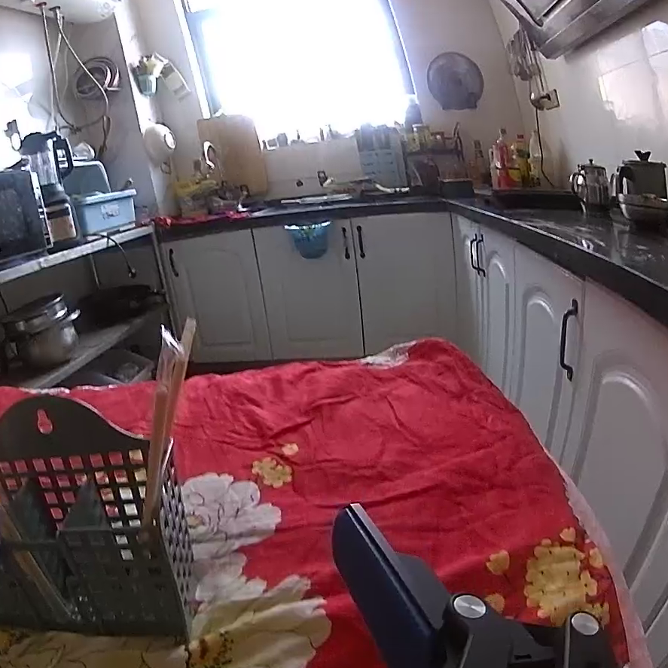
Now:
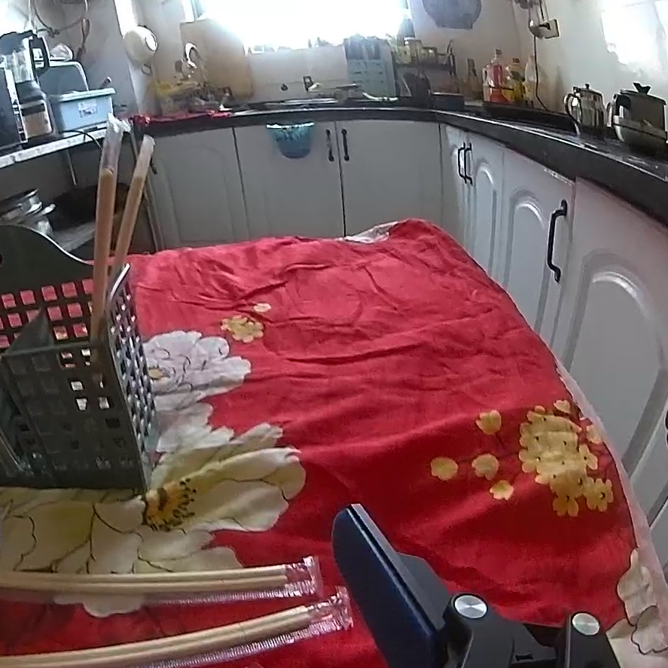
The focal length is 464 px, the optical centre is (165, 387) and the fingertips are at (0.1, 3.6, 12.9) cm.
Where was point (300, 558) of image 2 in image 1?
out of view
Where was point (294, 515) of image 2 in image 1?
[320, 662]
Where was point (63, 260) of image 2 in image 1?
[111, 433]
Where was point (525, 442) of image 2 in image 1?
[530, 577]
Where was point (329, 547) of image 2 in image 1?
out of view
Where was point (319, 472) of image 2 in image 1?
[343, 623]
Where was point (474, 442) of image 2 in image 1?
[483, 582]
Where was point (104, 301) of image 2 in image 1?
[156, 490]
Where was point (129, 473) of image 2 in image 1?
[172, 625]
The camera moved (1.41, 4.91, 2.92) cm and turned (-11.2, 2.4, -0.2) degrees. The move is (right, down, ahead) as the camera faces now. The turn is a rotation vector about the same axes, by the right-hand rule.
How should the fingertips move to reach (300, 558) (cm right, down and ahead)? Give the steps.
Match in image 1: out of view, so can't triangulate
Depth by eye ~ 21.7 cm
Right of the camera ~ 6.9 cm
Down from the camera ~ 8.7 cm
From the fingertips = (right, down, depth) - fingertips = (6.9, 8.7, 21.7) - (0.1, 3.6, 12.9) = (6.8, 5.1, 8.8) cm
If I closed now, would that point be between the fingertips? no
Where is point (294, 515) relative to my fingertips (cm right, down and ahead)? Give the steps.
Match in image 1: (320, 662)
Lens distortion: too large to triangulate
Depth by eye ~ 23.7 cm
Right of the camera ~ 6.9 cm
Down from the camera ~ 6.9 cm
From the fingertips = (right, down, depth) - fingertips = (6.9, 6.9, 23.7) - (0.1, 3.6, 12.9) = (6.8, 3.3, 10.8) cm
If I closed now, would that point be between the fingertips? no
